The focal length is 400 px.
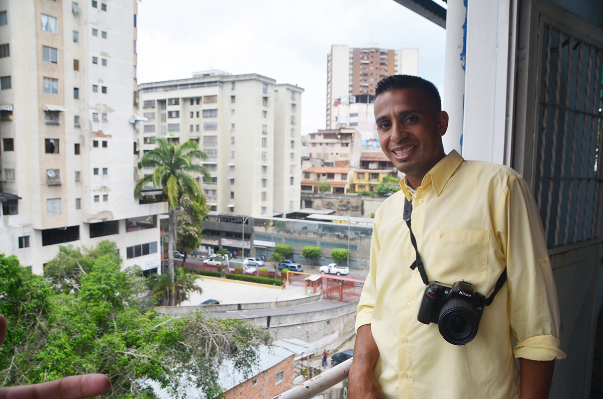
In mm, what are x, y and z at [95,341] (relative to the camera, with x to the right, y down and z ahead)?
(-2349, 1614, 4566)

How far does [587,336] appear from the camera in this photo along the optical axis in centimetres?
129

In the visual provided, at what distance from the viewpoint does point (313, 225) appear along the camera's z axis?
15031 millimetres

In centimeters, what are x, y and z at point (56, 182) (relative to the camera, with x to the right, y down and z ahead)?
(-533, -37, 870)

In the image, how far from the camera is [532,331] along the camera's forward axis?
0.62 m

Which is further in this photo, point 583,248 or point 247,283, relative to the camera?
point 247,283

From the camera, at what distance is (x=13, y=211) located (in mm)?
7699

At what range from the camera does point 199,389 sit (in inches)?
222

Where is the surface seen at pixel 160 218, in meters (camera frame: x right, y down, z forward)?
(-4.44, 0.58, 12.58)

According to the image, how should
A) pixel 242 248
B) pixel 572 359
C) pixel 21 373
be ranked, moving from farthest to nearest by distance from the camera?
1. pixel 242 248
2. pixel 21 373
3. pixel 572 359

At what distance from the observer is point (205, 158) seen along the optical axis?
35.0 feet

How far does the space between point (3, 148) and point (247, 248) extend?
1009 centimetres

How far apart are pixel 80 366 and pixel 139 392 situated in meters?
0.72

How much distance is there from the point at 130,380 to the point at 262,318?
547 centimetres

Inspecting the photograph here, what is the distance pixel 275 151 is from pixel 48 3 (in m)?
12.1

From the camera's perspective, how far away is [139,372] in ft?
14.5

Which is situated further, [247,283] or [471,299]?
[247,283]

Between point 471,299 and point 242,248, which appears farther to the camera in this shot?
point 242,248

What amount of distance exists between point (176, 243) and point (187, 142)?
4194 millimetres

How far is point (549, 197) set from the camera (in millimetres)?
1143

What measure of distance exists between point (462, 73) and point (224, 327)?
5.72 meters

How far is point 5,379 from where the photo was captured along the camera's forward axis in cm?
362

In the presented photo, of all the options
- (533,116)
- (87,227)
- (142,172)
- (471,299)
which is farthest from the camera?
(142,172)
